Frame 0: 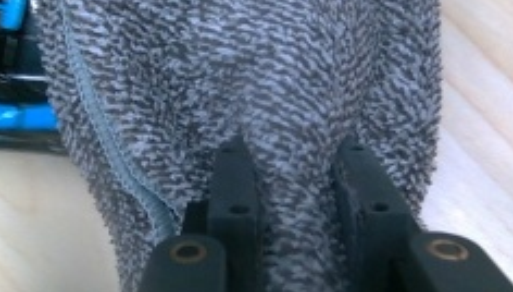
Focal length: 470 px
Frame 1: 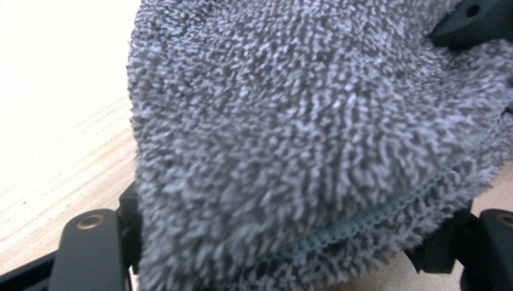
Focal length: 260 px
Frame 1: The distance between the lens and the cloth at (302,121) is 54mm.
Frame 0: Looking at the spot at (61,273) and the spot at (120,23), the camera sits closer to the spot at (120,23).
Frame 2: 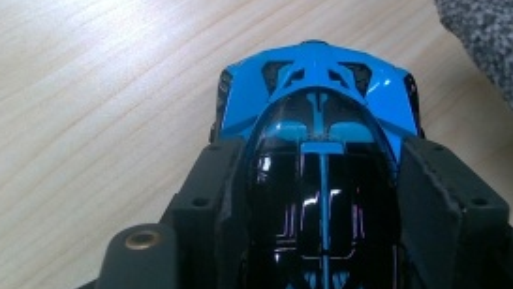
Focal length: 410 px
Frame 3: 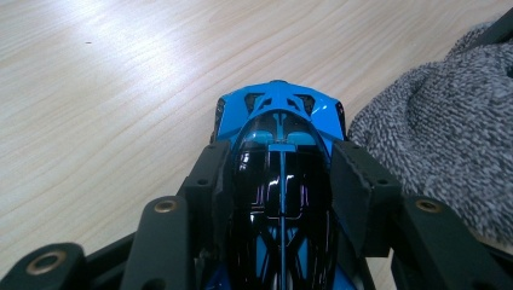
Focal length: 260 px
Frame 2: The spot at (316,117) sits 110mm from the camera.
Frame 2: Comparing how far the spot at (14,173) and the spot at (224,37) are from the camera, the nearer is the spot at (14,173).
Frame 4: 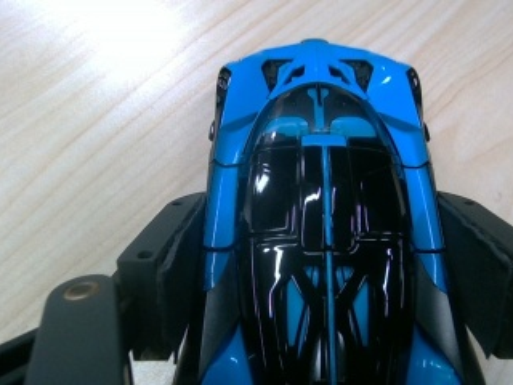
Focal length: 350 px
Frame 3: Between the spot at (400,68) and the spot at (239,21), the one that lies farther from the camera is the spot at (239,21).
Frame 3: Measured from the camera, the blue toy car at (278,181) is 91mm away.
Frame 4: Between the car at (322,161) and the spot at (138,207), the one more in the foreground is the car at (322,161).
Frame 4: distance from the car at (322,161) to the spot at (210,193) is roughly 30mm
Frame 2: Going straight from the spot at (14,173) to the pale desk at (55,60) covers 55mm.
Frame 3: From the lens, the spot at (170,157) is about 147mm away.
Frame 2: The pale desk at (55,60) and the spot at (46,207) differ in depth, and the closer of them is the spot at (46,207).
